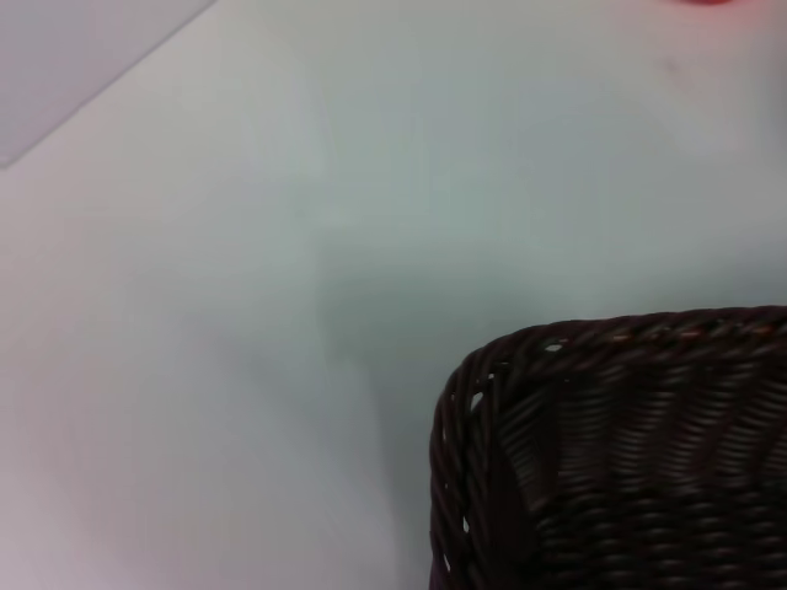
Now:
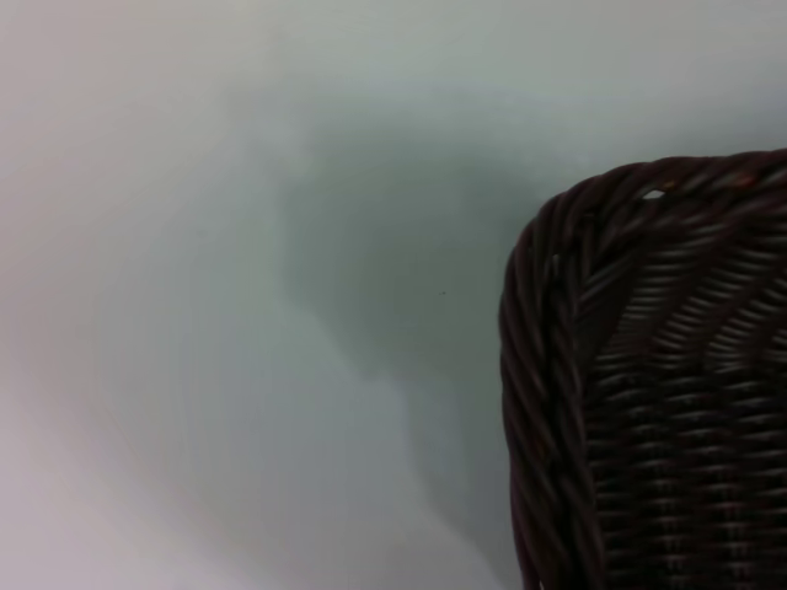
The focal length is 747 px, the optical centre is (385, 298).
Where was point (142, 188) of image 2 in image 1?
[218, 299]
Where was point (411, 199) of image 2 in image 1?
[437, 322]
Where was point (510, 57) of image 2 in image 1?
[526, 215]
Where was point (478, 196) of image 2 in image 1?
[494, 323]
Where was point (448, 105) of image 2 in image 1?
[473, 249]
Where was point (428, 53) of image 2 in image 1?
[459, 208]
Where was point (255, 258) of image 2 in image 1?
[303, 362]
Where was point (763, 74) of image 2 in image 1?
[738, 242]
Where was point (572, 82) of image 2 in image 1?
[577, 239]
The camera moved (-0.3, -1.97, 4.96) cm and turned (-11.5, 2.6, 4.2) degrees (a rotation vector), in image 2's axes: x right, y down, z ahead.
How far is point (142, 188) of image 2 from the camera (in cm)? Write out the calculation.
Match in image 1: (218, 299)
Lens distortion: small
With the camera's turn undone = (218, 299) rotated by (11.5, -2.6, -4.2) degrees = (173, 160)
Disparity in x = 173 - 142 = 31 px
Pixels from centre = 173 - 385 = -212 px
Depth = (focal length * move right - pixels from centre * move ahead) / disparity = (747 * (-0.3) - (-212) * 4.96) / 31 = (-224.1 - (-1051.52)) / 31 = 827.42 / 31 = 26.7 cm
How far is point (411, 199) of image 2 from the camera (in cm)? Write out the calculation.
Match in image 1: (437, 322)
Lens distortion: small
With the camera's turn undone = (437, 322) rotated by (11.5, -2.6, -4.2) degrees = (400, 168)
Disparity in y = 168 - 199 = -31 px
Pixels from centre = 168 - 298 = -130 px
Depth = (focal length * move down - pixels from centre * move ahead) / disparity = (747 * (-1.97) - (-130) * 4.96) / (-31) = (-1471.59 - (-644.8)) / (-31) = -826.79 / (-31) = 26.7 cm
